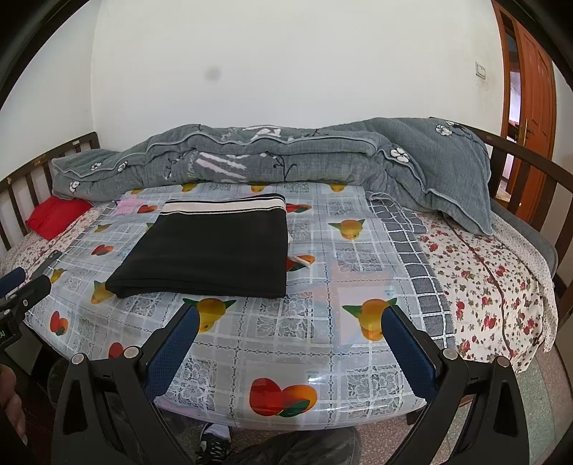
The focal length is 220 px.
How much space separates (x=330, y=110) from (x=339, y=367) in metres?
0.917

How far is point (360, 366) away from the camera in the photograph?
0.246 meters

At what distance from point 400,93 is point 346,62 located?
0.269m

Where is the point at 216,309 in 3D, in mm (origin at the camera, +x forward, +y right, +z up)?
(304, -108, -97)

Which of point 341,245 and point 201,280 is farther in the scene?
point 341,245

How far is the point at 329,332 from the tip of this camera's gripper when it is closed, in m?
0.179

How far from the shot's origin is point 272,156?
63.1 centimetres

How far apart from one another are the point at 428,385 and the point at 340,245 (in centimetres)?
38.3

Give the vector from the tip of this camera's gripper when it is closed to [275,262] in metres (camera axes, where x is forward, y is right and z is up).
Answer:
(0.227, -0.025, 0.007)

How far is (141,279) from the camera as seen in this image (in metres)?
0.313

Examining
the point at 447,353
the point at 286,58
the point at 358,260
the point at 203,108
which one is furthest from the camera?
the point at 203,108

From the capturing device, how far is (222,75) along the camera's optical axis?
0.726 metres

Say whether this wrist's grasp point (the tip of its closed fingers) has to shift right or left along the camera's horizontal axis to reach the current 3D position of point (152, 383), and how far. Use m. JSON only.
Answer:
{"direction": "left", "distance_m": 0.052}

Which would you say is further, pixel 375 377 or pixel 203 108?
pixel 203 108

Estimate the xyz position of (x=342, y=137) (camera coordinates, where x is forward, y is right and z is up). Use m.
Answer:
(0.589, 0.154, 0.315)

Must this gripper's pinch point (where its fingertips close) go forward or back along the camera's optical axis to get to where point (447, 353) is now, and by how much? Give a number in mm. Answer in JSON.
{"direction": "back", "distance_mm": 68}

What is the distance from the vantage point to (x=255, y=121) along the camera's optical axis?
0.850m

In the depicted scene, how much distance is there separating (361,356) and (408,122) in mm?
807

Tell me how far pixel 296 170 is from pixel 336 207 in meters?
0.164

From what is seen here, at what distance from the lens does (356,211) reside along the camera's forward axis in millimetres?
575

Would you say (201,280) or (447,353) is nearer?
(447,353)

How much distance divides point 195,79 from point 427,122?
990 mm

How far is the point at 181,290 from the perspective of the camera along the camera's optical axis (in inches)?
12.48

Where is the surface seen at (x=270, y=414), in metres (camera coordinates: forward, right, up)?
(0.207, -0.024, -0.206)

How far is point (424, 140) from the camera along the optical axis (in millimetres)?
570

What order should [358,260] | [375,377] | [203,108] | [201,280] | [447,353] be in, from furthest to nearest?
[203,108] > [358,260] > [201,280] > [375,377] > [447,353]

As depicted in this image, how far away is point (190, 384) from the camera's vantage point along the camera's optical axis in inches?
8.70
